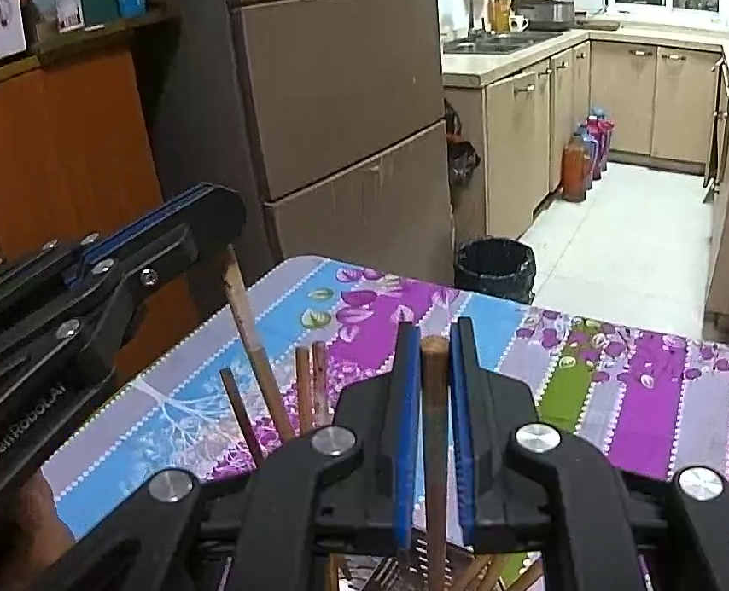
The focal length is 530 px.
Question: If I'm looking through this camera, how far away is pixel column 628, row 60, in meters?
Answer: 2.35 m

Question: Which has more distance from the camera: pixel column 315, row 160 or pixel column 470, row 170?
Answer: pixel column 470, row 170

Question: What's the distance to pixel column 614, row 134 from the camera position, in meters?
Answer: 2.64 m

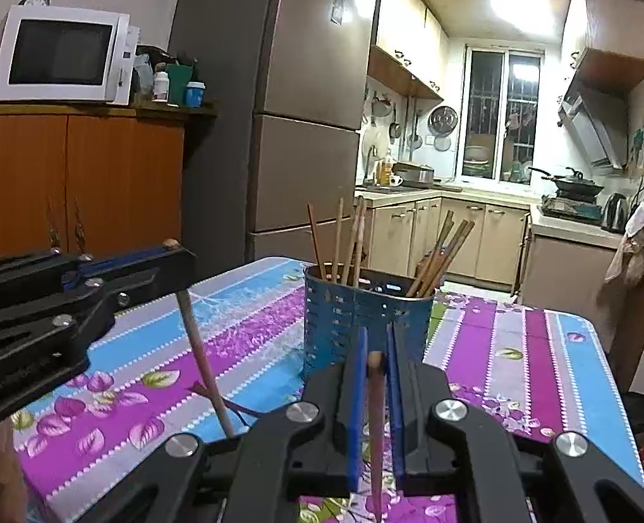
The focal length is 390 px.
Question: If I'm looking through this camera, how far away is pixel column 620, row 60, in meters?
Answer: 1.22 m

Question: Which has more distance from the camera: pixel column 302, row 462 or pixel column 496, row 379?
Answer: pixel column 496, row 379

Question: What's the distance to pixel column 289, row 266 from the camera position, in meters?
Answer: 0.91 m

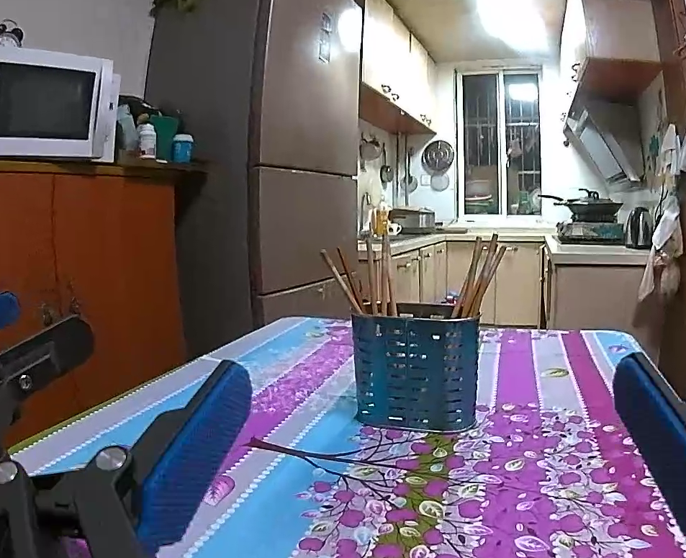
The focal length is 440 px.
Question: If I'm looking through this camera, how far away is pixel column 612, row 343, in meters?
Answer: 0.71 m

Question: Which has more distance from the camera: pixel column 651, row 510 or pixel column 347, row 107?
Answer: pixel column 347, row 107

Question: What's the distance to pixel column 521, row 46 from the camera position, in meters?
Answer: 2.96 m

